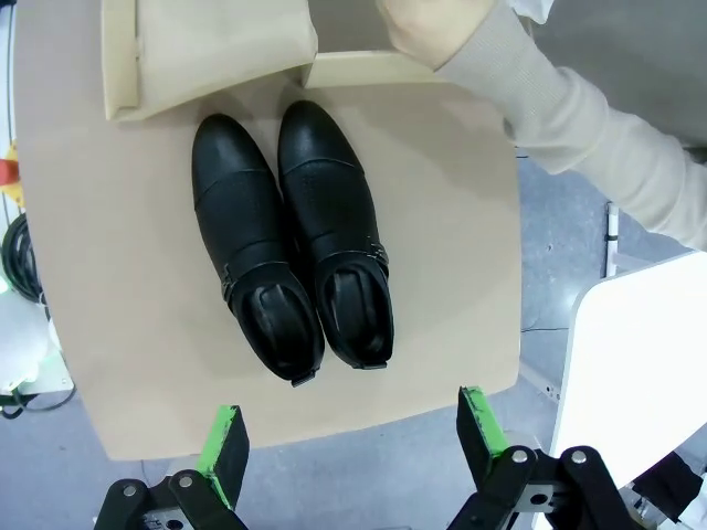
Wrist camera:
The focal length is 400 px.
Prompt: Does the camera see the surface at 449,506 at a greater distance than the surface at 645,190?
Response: Yes

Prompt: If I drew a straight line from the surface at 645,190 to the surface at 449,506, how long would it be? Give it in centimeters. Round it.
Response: 190 cm

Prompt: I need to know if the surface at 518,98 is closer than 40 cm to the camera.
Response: Yes

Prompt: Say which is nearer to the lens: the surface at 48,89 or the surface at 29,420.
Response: The surface at 48,89

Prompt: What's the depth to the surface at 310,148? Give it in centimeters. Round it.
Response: 37 cm

